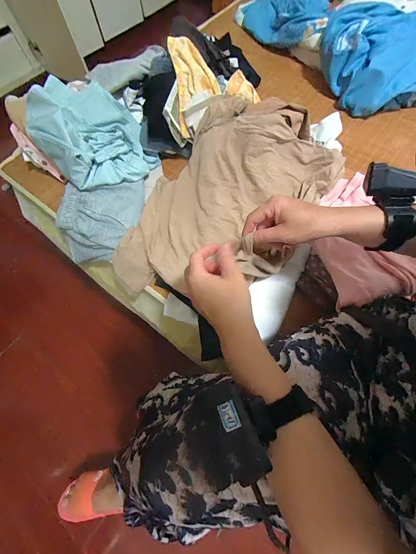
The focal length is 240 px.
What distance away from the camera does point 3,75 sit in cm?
138.7

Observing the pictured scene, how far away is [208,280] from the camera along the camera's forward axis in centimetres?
29.1

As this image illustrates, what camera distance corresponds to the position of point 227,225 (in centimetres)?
53.6

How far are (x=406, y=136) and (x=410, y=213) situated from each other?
598 mm

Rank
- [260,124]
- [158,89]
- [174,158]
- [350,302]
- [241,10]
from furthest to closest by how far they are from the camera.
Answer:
[241,10] → [174,158] → [158,89] → [260,124] → [350,302]

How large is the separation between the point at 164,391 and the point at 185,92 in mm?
640

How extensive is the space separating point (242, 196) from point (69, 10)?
5.172ft

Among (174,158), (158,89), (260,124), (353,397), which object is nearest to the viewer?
(353,397)

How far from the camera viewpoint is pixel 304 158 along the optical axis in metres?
0.539

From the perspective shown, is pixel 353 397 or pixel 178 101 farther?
pixel 178 101

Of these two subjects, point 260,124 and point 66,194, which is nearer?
point 260,124

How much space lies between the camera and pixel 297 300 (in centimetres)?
50.4

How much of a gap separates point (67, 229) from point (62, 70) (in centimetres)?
160.5

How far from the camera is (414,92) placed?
2.241 ft

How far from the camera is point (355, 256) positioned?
1.415ft

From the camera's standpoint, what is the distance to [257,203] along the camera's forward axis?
0.545m

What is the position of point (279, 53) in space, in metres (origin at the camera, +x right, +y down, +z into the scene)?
(0.269, -0.838, 0.903)

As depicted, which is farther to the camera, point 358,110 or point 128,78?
point 358,110

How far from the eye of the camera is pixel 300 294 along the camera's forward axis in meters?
0.506

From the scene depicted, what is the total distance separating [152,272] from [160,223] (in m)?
0.120

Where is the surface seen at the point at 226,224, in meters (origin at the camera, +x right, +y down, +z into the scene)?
(0.041, -0.117, 0.536)

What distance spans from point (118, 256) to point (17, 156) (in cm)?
52.3

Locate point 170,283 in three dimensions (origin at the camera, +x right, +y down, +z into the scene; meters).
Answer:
(-0.076, 0.014, 0.486)
